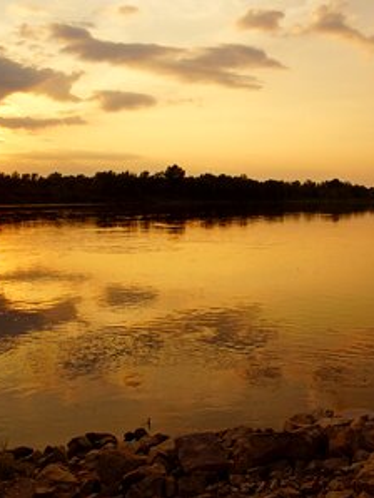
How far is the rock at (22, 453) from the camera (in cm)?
975.8
